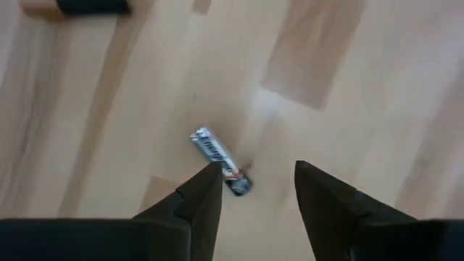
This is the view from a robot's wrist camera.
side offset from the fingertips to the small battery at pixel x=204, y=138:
left: 2.9 cm
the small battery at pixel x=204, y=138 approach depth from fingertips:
2.9 cm
